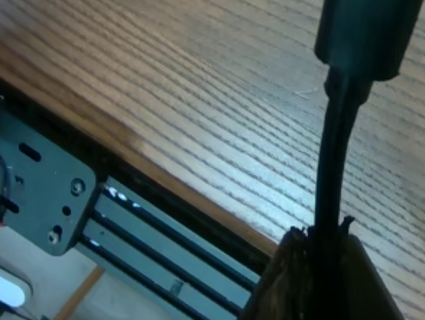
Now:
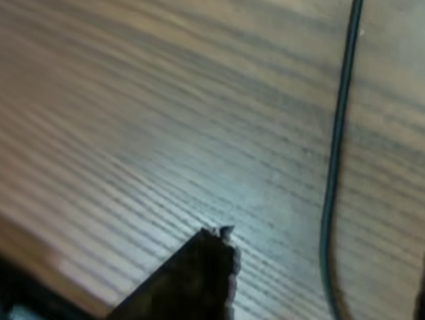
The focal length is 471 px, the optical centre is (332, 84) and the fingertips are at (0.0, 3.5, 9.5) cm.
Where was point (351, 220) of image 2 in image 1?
[396, 102]
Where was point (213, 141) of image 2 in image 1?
[269, 32]
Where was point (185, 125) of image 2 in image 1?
[244, 18]
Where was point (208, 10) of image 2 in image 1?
out of view
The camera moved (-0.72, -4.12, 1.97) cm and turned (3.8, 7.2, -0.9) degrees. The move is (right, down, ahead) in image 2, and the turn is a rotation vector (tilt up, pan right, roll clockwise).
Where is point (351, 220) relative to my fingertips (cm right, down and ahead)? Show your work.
Match in image 1: (396, 102)
Lens distortion: small
Corrected for the turn = (396, 102) rotated by (-3.8, -7.2, 0.9) degrees = (336, 134)
Parallax in y = 134 - 220 = -86 px
Pixels from centre = 134 - 84 = 50 px
Depth = (focal length · move down - pixels from centre · move ahead) / parallax = (471 · (-4.12) - 50 · 1.97) / (-86) = (-1940.52 - 98.5) / (-86) = -2039.02 / (-86) = 23.7 cm
Right of the camera = (x - centre x) · depth / focal length = (351 - 332) · 23.7 / 471 = 1.0 cm
Down from the camera = (y - centre y) · depth / focal length = (220 - 84) · 23.7 / 471 = 6.8 cm
Offset = (right, down, depth) - fingertips = (1.0, 6.8, 23.7) - (0.0, 3.5, 9.5) = (1.0, 3.3, 14.2) cm
Is that point where the fingertips would close? no
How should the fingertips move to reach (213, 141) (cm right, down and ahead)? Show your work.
Match in image 1: (269, 32)
Lens distortion: small
Corrected for the turn = (269, 32) rotated by (-3.8, -7.2, 0.9) degrees = (208, 61)
Parallax in y = 61 - 141 = -80 px
Pixels from centre = 61 - 84 = -23 px
Depth = (focal length · move down - pixels from centre · move ahead) / parallax = (471 · (-4.12) - (-23) · 1.97) / (-80) = (-1940.52 - (-45.31)) / (-80) = -1895.21 / (-80) = 23.7 cm
Right of the camera = (x - centre x) · depth / focal length = (213 - 332) · 23.7 / 471 = -6.0 cm
Down from the camera = (y - centre y) · depth / focal length = (141 - 84) · 23.7 / 471 = 2.9 cm
Offset = (right, down, depth) - fingertips = (-6.0, 2.9, 23.7) - (0.0, 3.5, 9.5) = (-6.0, -0.6, 14.2) cm
Is that point where the fingertips would close? no
